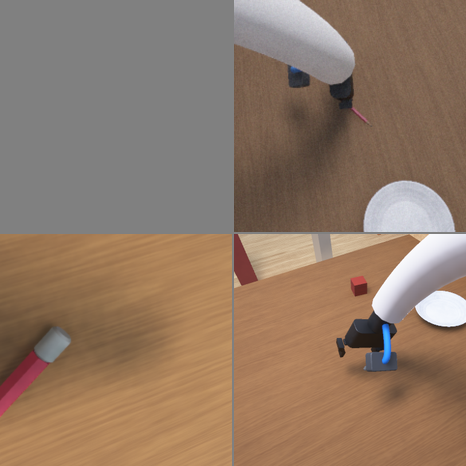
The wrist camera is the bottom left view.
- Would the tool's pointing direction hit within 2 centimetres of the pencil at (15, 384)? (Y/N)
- N
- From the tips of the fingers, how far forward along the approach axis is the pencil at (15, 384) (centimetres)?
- About 2.3 centimetres, forward only.
